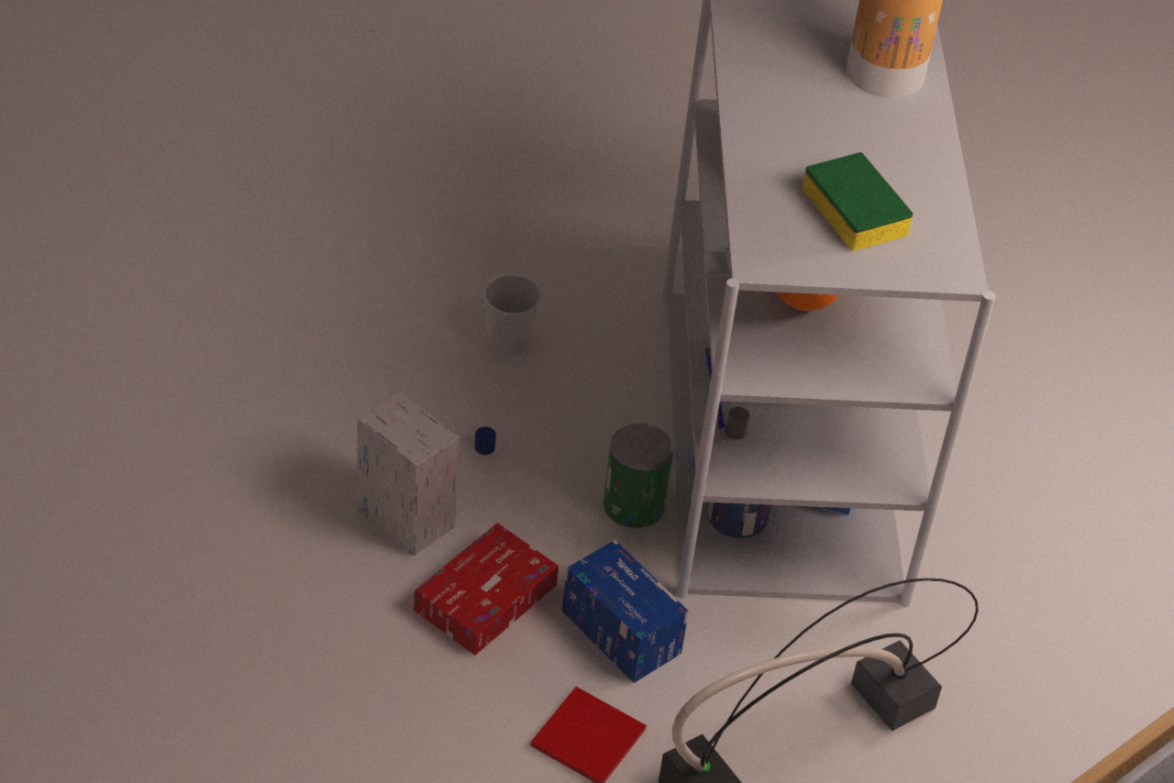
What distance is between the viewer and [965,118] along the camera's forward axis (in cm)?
336.7

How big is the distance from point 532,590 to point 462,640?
0.325ft

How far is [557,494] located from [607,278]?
39.0 centimetres

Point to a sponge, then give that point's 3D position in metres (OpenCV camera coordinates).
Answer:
[857,201], at (0.278, -0.196, 2.411)

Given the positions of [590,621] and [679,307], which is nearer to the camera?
[590,621]

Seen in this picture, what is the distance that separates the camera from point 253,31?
3.382 m

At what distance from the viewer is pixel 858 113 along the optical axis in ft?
8.410

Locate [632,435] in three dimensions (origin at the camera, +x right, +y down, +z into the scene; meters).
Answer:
(0.053, 0.052, 2.727)

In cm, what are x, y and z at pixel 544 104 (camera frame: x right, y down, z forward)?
(-6.0, -40.7, 331.7)

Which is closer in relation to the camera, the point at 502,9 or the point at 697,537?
the point at 697,537

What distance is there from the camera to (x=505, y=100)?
3.316 meters

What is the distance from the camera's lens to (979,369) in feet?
9.868

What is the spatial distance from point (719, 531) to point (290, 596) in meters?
0.507

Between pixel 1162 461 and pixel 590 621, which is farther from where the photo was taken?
pixel 1162 461

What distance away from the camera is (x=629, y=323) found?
3018 millimetres

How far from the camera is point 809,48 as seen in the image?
8.657 ft

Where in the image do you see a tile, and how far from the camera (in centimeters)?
(588,735), 254.9 centimeters

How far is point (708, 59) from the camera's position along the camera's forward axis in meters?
3.418

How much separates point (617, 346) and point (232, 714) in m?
0.738
